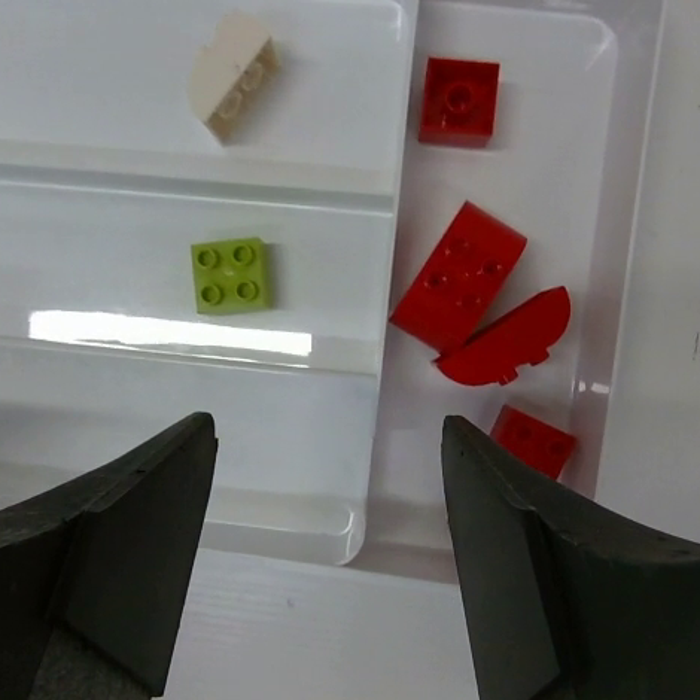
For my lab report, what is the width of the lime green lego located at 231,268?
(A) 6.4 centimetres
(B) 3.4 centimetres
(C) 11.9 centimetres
(B)
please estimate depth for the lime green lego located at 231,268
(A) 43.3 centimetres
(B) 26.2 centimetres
(B)
